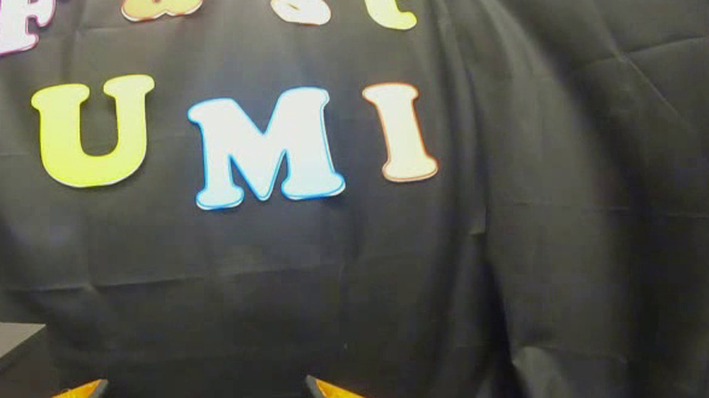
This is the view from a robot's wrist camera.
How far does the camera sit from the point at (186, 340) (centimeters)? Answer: 80.1cm
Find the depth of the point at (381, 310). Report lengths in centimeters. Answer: 96.0cm
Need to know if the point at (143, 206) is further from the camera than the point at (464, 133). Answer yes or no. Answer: no
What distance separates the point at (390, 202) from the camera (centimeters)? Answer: 98.9cm
